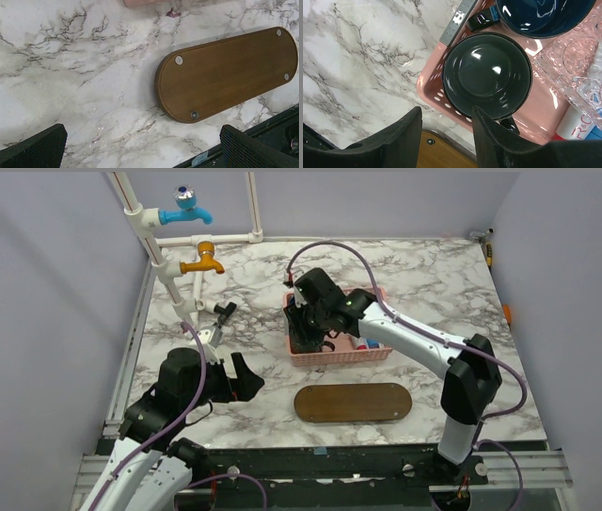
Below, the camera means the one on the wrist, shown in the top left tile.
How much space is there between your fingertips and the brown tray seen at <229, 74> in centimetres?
Roughly 26.8 centimetres.
